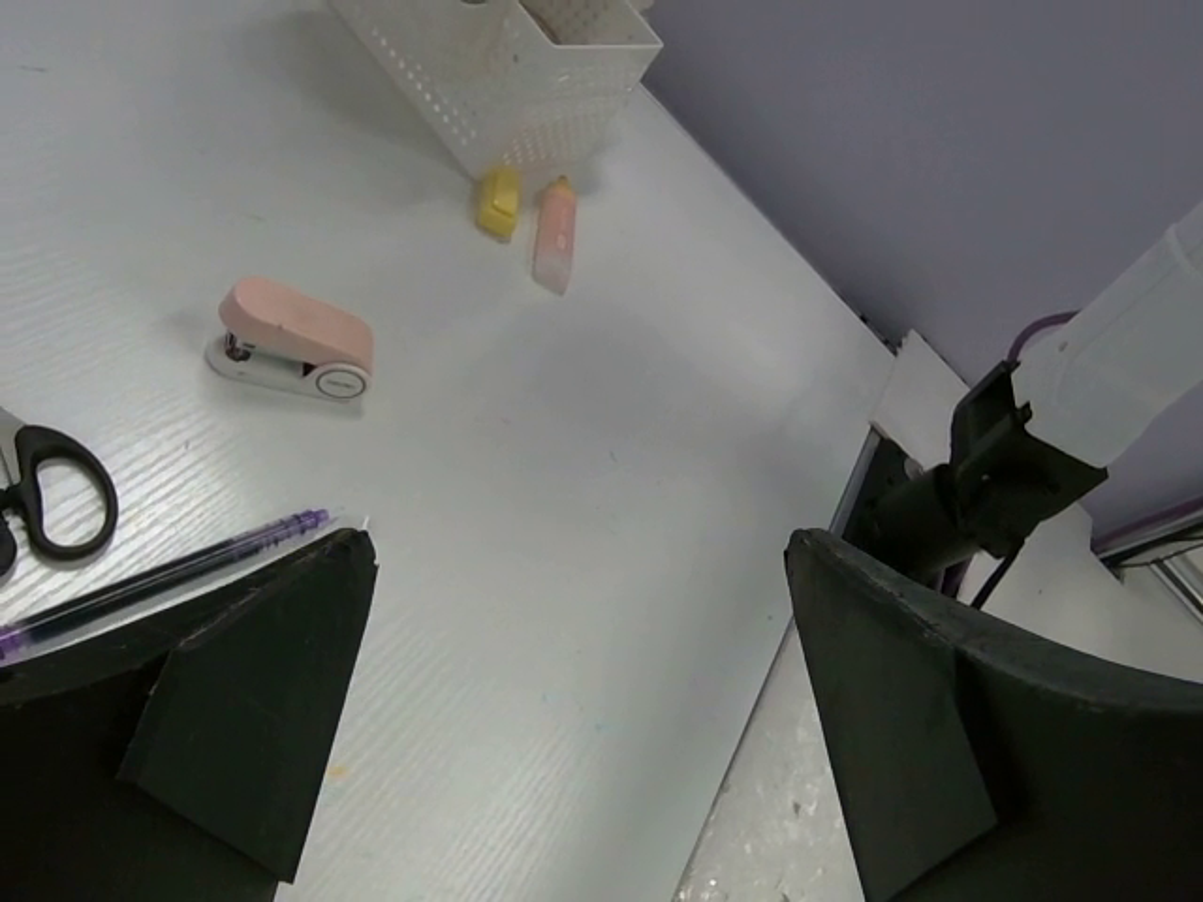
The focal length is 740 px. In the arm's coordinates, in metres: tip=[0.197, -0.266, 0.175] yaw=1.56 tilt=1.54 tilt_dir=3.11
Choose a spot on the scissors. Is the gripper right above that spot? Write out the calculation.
Scissors: at (27, 446)
Where the gripper would land: (348, 743)
Offset right in the image ≈ -0.128 m
Offset up in the image ≈ 0.076 m
Image right, in the arm's axes = (cos(yaw), sin(yaw)) = (cos(1.56), sin(1.56)) = (0.011, 1.000)
Image up, in the arm's axes = (-sin(yaw), cos(yaw)) = (-1.000, 0.011)
Move = offset right · image right + offset up · image up = -0.128 · (0.011, 1.000) + 0.076 · (-1.000, 0.011) = (-0.077, -0.127) m
Goal = tip + move = (0.197, -0.266) + (-0.077, -0.127) = (0.120, -0.393) m
Length of the move = √((-0.077)² + (-0.127)²) = 0.149 m
Lined up (within 0.02 m)? 0.149 ≥ 0.02, so no
